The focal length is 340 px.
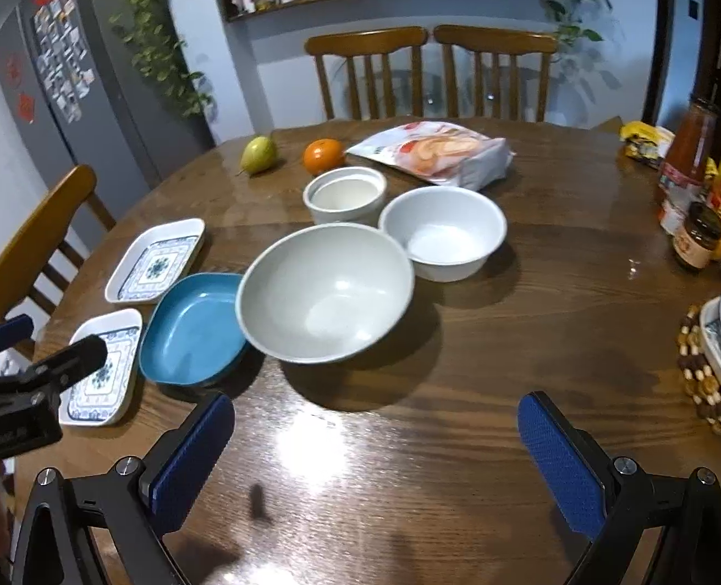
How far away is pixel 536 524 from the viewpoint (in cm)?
16.7

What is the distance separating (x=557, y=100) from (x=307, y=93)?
110.6cm

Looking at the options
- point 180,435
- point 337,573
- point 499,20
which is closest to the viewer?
point 180,435

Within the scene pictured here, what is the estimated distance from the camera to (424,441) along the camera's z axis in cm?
22.5

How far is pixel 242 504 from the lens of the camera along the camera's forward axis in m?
0.21

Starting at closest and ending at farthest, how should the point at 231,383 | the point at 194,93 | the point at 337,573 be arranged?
the point at 337,573
the point at 231,383
the point at 194,93

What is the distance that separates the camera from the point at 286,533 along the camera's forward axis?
0.632 feet

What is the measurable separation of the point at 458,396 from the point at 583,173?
41.0 centimetres

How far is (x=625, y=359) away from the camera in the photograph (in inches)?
8.98

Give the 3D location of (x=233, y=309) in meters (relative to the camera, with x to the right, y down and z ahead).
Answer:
(-0.129, 0.017, 0.329)

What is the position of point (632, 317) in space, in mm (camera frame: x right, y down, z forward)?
(262, 24, 251)

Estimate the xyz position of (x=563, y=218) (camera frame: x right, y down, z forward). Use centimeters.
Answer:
(24.5, -9.1, 35.3)

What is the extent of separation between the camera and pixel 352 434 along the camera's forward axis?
238 mm

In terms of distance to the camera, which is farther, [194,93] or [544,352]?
[194,93]

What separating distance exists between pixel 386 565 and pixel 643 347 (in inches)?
11.14

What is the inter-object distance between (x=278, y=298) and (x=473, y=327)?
0.572ft

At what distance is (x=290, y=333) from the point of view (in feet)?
0.95

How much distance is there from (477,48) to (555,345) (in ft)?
3.70

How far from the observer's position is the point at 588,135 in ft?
1.64

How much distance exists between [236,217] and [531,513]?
0.48 m

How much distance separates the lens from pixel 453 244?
0.34 m

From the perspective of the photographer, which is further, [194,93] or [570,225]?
[194,93]
